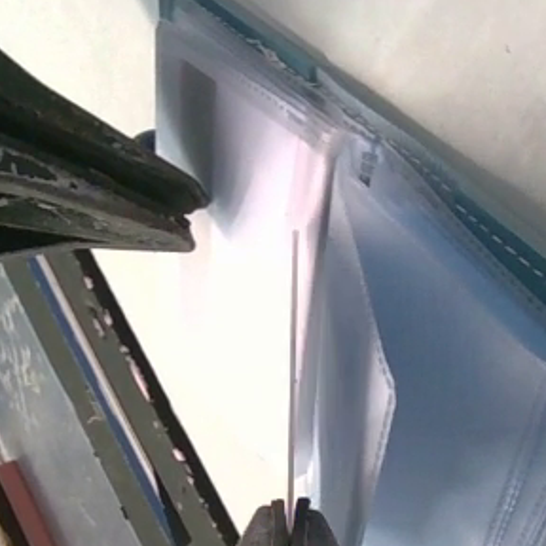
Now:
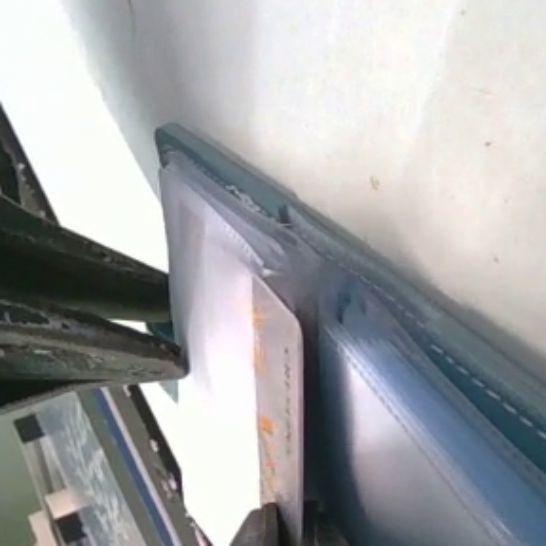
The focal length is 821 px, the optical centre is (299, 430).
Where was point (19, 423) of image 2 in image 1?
out of view
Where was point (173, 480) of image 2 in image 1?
[108, 315]
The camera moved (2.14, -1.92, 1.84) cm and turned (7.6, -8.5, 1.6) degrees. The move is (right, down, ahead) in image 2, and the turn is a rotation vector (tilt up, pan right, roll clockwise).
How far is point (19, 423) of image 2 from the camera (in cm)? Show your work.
Same point in image 1: out of view, so can't triangulate
Depth by eye ≈ 86.2 cm
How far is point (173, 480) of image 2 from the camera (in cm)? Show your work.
Same point in image 1: (108, 315)
Lens distortion: small
Corrected for the turn = (108, 315) rotated by (-7.6, 8.5, -1.6) degrees = (233, 430)
Shift in x = 233 - 173 = 60 px
Pixels from centre = 233 - 299 = -66 px
Depth = (focal length · move right - pixels from centre · move ahead) / shift = (821 · 2.14 - (-66) · 1.84) / 60 = (1756.94 - (-121.44)) / 60 = 1878.38 / 60 = 31.3 cm
